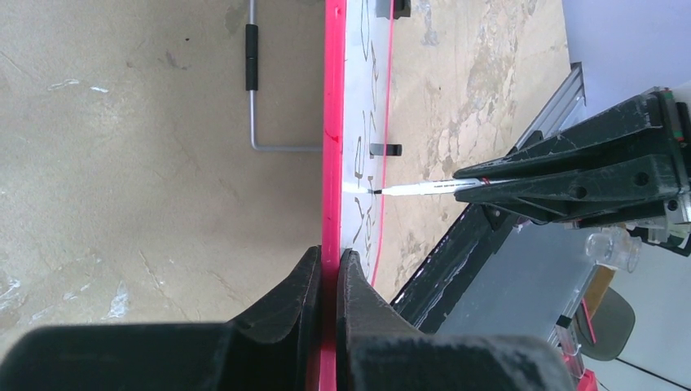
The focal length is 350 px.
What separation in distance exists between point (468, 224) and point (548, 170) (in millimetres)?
314

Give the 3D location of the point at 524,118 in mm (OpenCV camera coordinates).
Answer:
(302, -140, 606)

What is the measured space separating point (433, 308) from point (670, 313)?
2608 mm

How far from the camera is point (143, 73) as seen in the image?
9.96 inches

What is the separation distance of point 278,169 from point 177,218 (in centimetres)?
9.8

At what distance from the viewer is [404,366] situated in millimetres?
32

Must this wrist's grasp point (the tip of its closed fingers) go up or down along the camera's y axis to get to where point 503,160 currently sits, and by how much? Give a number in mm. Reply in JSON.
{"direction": "up", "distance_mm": 51}

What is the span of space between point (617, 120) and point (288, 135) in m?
0.253

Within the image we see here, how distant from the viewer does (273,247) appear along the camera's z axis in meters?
0.343

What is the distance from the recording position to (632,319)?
1385 mm

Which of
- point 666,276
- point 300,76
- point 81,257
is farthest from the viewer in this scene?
point 666,276

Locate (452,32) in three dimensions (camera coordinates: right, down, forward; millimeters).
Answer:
(132, -217, 454)

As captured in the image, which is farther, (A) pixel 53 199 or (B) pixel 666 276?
(B) pixel 666 276

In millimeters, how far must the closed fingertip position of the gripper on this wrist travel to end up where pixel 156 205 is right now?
192

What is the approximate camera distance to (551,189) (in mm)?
226

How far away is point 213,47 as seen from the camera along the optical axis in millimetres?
279

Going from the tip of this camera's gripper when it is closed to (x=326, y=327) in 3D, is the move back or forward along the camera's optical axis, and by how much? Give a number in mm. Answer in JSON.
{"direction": "back", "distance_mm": 32}

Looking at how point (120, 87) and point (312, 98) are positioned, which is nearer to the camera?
point (120, 87)

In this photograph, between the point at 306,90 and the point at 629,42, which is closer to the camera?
the point at 306,90

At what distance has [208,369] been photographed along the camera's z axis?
0.033m

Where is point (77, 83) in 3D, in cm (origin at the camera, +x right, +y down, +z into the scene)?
(-18.3, -7.7, 23.1)

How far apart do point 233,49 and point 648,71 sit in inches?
29.15

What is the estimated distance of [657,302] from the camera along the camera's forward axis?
7.366 ft

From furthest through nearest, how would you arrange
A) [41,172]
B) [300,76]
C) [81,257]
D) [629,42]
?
1. [629,42]
2. [300,76]
3. [81,257]
4. [41,172]

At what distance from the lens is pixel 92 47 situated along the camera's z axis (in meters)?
0.233

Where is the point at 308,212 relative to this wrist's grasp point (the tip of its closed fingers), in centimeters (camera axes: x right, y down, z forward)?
(-3.6, -1.0, 21.3)

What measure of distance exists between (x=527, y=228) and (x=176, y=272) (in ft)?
2.013
